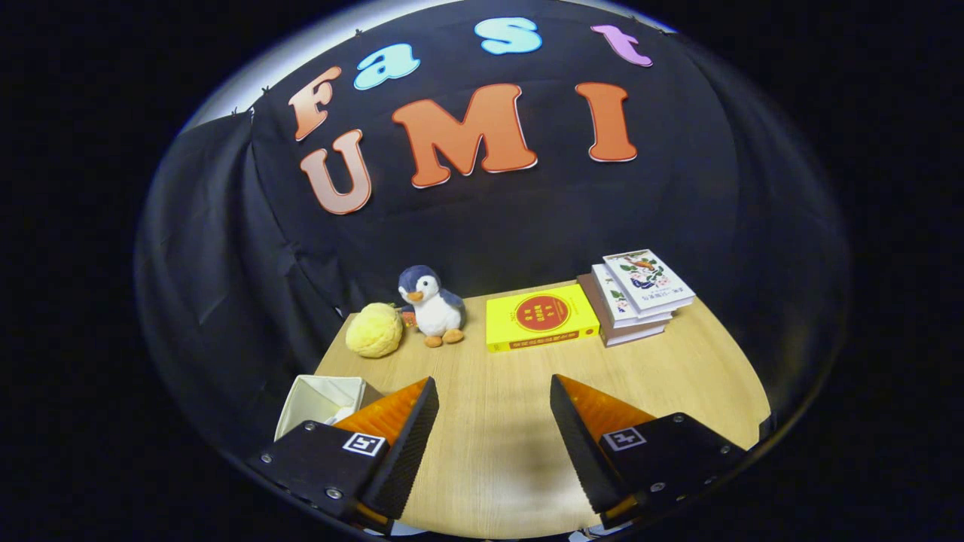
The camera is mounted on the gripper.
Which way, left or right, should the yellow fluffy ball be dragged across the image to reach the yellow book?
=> Right
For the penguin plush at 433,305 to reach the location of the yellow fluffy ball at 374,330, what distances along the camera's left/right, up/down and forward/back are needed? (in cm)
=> Left: 15.2 cm, down: 7.4 cm, back: 1.9 cm
